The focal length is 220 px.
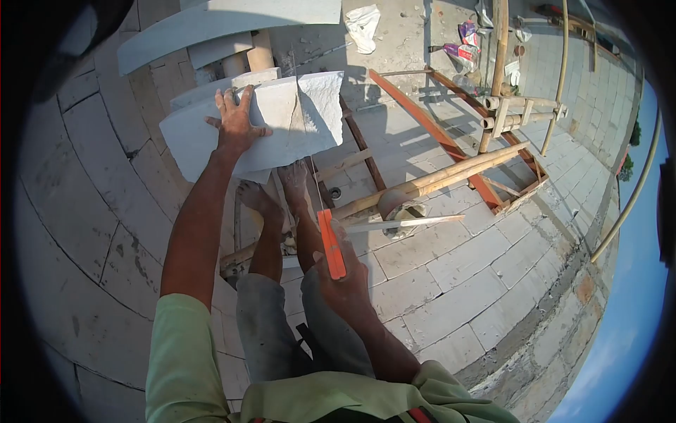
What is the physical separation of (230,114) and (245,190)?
39.5cm

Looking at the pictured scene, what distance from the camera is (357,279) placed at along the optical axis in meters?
0.290

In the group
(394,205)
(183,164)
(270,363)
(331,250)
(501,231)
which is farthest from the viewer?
(501,231)

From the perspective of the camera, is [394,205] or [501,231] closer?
[394,205]

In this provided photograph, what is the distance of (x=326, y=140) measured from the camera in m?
0.524

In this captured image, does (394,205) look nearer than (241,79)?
No

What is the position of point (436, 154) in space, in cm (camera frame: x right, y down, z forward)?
(83.3, -52.9, 179.8)

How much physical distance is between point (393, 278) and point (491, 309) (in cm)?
58.0

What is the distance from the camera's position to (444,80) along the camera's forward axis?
6.884 feet

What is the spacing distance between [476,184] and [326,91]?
137.3 centimetres

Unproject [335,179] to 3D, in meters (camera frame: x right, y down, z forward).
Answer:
(-0.075, -0.241, 1.605)

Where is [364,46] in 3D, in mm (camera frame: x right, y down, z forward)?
(218, -1854, 1888)

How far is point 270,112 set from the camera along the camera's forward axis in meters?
0.403

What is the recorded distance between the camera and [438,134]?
5.044ft

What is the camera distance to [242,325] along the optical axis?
1.336 ft

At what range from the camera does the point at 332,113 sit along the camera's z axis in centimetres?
48.5

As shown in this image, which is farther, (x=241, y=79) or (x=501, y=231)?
(x=501, y=231)

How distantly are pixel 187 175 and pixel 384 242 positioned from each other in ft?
3.529

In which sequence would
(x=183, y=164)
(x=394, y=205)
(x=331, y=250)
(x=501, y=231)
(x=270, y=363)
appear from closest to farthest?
1. (x=331, y=250)
2. (x=270, y=363)
3. (x=183, y=164)
4. (x=394, y=205)
5. (x=501, y=231)

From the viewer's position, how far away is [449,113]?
245.3 centimetres

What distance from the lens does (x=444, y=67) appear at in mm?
2503

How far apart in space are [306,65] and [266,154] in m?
2.113

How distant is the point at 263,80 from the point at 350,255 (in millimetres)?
431
